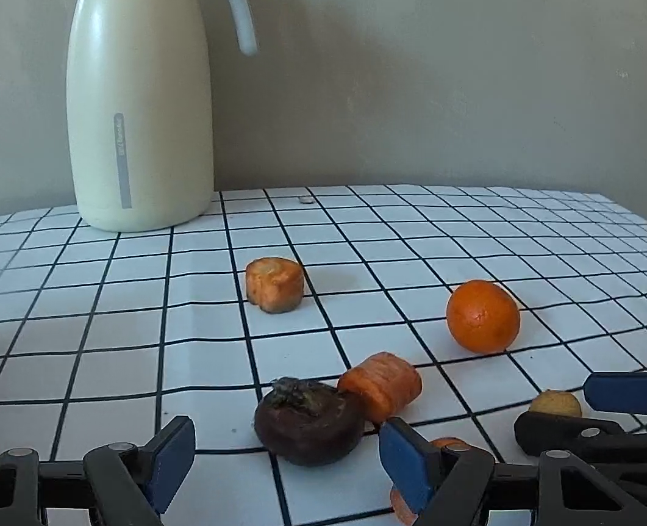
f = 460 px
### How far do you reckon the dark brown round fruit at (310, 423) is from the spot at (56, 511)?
103 mm

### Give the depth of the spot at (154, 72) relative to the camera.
327 mm

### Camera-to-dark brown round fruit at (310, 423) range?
162 mm

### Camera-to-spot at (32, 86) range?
401 mm

